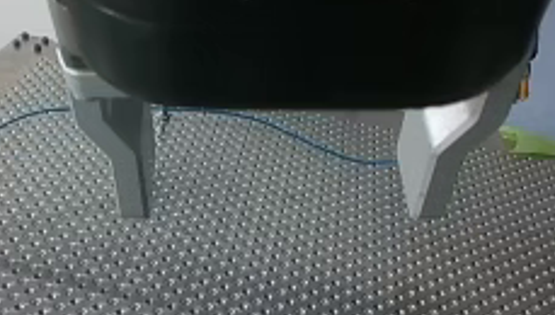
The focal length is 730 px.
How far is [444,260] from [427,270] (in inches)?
1.13

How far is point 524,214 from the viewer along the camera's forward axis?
868 mm

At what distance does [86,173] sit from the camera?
0.776 meters

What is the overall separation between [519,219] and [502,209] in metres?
0.022

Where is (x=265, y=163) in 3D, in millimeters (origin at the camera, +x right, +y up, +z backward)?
(-14, -7, -859)

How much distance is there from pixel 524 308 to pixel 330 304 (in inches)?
7.53

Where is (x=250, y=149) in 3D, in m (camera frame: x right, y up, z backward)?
(-0.032, 0.010, -0.883)

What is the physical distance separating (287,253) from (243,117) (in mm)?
273

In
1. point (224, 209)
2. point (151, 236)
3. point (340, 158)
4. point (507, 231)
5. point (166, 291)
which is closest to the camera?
point (166, 291)

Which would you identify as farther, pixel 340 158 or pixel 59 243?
pixel 340 158

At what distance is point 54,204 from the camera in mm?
718

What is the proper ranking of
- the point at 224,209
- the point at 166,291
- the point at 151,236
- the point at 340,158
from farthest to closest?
the point at 340,158 → the point at 224,209 → the point at 151,236 → the point at 166,291

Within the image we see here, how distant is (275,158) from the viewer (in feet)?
2.869

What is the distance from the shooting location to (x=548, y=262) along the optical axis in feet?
2.600

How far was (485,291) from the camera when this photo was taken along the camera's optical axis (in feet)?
2.400

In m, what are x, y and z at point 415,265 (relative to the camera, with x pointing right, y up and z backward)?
(0.137, -0.108, -0.747)

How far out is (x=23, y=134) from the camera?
2.685ft

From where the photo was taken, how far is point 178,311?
2.053 feet

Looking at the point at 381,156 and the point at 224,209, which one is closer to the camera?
the point at 224,209

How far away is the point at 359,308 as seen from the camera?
67.3 centimetres

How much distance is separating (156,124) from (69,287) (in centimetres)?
30.8

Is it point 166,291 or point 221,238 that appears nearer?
point 166,291

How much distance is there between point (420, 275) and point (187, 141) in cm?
31.2
